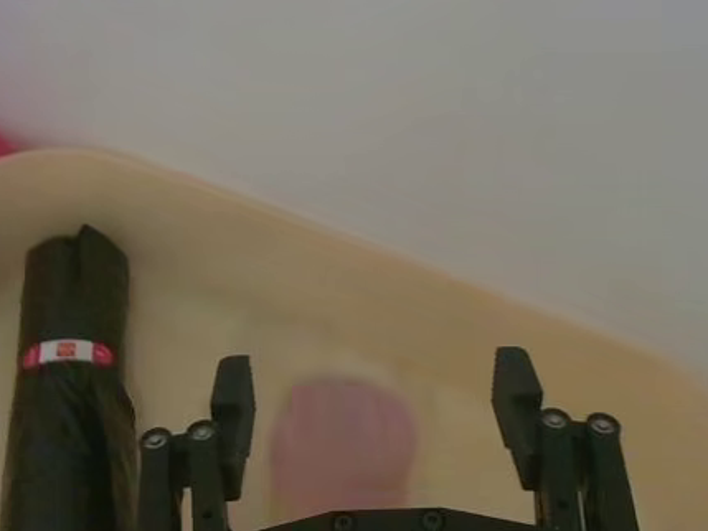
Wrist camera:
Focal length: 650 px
From the camera's viewpoint, is the spot at <342, 32> closer in than the spot at <566, 488>?
A: Yes
B: No

B

If I'm looking through this camera, how far away is the spot at <86, 139>?
A: 33.0 in
B: 13.1 in
C: 20.8 in

B

Give me the depth of the spot at <571, 495>.
A: 34.1 in
B: 5.4 in
C: 10.0 in
D: 18.5 in

B

what is distance between the spot at <588, 462> and the spot at <86, 139>
A: 11.4 in
B: 41.3 in
C: 26.9 in
D: 17.5 in

A

Distance of the spot at <174, 48> from the lens?
A: 6.3 in
B: 3.5 in
C: 20.5 in
D: 11.3 in

D

